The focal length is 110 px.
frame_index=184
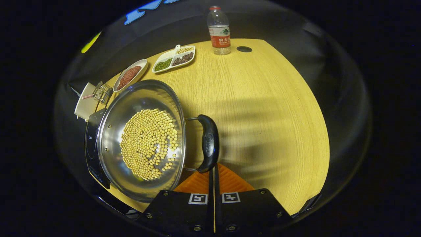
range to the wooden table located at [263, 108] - 7.5 inches
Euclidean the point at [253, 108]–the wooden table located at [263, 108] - 0.8 inches
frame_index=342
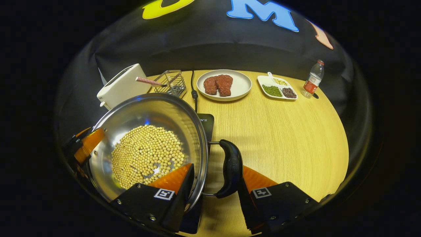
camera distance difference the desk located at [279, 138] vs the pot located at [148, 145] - 2.4 inches
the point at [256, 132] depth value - 10.3 inches
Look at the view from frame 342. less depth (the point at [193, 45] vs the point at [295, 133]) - The point at [295, 133]
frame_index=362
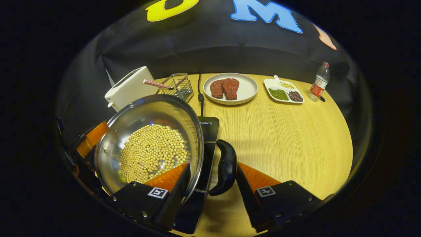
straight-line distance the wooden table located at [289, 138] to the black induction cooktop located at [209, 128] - 8.8 inches
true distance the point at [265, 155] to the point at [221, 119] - 6.7 inches
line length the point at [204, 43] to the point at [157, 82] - 12.0 inches
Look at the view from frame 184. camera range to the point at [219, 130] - 7.5 inches
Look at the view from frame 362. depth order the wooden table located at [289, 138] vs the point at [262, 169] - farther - The wooden table located at [289, 138]
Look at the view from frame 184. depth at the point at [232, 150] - 6.8 inches
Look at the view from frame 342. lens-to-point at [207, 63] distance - 17.6 inches
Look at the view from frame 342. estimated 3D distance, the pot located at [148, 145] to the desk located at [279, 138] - 12.5 inches
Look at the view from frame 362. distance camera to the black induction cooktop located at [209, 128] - 9.0 inches
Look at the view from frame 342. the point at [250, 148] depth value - 9.3 inches
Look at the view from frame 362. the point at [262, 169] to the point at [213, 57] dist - 20.6 inches
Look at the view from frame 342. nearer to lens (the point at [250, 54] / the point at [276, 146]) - The point at [276, 146]
